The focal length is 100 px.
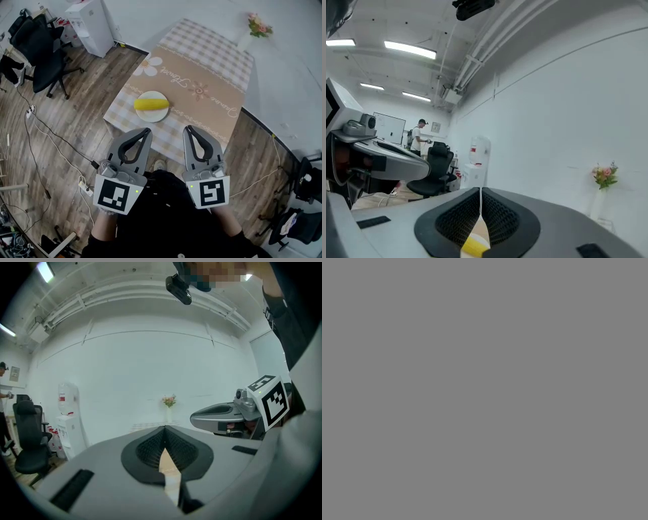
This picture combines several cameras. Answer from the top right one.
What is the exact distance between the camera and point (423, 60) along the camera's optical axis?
104.76 inches

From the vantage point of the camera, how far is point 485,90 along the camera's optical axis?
93.36 inches

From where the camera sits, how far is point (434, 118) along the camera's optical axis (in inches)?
207.59

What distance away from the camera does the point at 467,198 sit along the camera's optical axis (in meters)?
0.081

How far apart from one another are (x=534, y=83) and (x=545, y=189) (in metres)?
1.145

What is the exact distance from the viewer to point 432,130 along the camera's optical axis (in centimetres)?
512.9

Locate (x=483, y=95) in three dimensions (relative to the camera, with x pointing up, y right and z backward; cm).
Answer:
(85.1, -9.8, -244.8)

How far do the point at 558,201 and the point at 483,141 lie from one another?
1296 mm

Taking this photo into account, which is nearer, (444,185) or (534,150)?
(534,150)

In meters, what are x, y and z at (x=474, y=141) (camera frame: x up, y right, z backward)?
(-0.201, -0.202, -1.660)

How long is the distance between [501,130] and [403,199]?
86.19 inches

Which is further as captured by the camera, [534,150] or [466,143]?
[466,143]

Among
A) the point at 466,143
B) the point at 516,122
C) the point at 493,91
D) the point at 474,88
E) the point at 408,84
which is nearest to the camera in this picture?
the point at 516,122

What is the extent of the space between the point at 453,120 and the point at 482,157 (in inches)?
144.12

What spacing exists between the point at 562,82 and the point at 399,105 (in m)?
6.512

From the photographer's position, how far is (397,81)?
136.51 inches

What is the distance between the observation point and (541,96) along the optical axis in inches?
39.08

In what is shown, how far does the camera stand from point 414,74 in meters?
3.309

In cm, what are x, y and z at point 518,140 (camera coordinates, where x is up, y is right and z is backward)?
(-13.2, 37.2, -115.4)

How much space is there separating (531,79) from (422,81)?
14.746 feet

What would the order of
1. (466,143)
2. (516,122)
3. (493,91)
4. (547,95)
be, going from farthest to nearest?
(466,143) → (493,91) → (516,122) → (547,95)

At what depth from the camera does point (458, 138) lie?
3461 millimetres

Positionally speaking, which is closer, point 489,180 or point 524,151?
point 524,151
